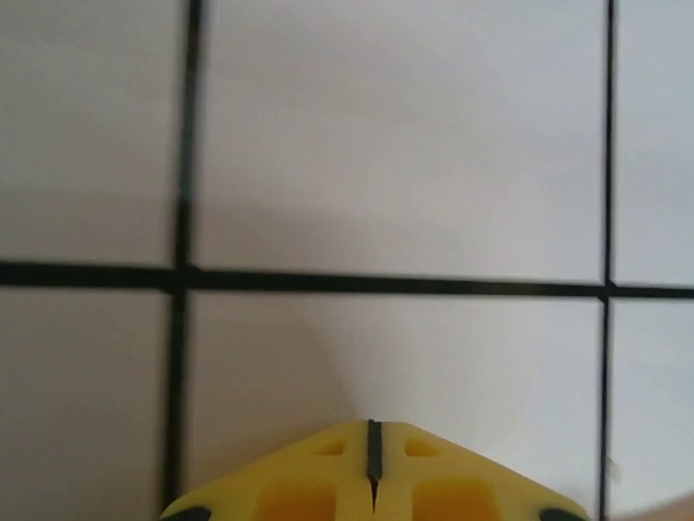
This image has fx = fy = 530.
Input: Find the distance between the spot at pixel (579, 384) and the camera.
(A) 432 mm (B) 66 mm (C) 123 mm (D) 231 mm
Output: (C) 123 mm
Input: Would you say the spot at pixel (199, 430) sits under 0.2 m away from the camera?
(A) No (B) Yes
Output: (B) Yes
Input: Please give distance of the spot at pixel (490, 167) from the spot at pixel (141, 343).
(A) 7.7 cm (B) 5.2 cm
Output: (A) 7.7 cm
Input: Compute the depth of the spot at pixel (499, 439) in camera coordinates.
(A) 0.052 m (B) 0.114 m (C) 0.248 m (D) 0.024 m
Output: (B) 0.114 m
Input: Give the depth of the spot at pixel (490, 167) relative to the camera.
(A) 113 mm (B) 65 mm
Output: (A) 113 mm
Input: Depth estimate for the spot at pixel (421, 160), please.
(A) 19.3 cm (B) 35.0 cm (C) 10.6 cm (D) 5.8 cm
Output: (C) 10.6 cm
